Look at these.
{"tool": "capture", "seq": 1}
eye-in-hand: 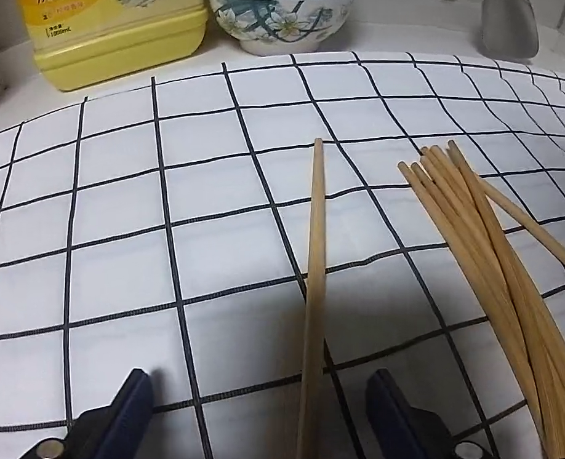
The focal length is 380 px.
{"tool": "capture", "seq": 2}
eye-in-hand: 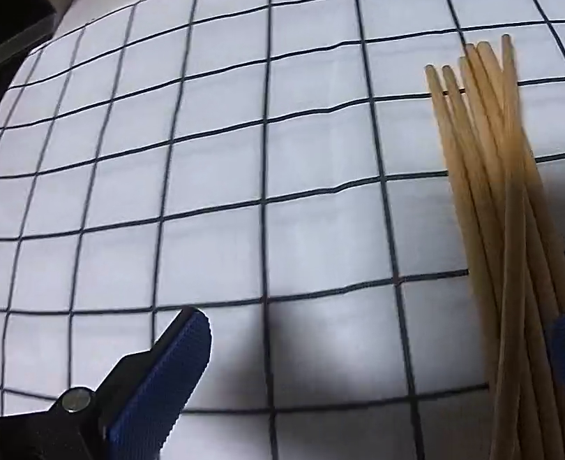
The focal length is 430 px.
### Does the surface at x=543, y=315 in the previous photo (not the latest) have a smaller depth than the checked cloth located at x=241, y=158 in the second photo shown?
yes

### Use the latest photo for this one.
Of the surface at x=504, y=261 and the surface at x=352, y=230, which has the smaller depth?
surface at x=504, y=261

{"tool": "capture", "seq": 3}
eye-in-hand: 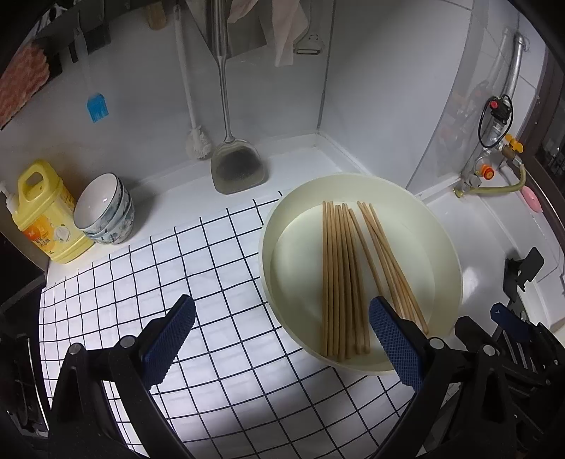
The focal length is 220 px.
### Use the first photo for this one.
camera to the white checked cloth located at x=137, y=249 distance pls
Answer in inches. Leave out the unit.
6.0

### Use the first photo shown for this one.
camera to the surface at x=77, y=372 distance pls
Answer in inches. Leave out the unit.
4.6

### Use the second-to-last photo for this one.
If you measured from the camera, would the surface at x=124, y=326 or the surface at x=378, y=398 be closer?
surface at x=378, y=398

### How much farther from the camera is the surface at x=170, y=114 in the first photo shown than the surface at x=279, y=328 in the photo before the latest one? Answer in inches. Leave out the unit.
2.5

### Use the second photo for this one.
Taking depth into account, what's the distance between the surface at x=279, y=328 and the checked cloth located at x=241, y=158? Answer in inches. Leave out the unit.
2.9

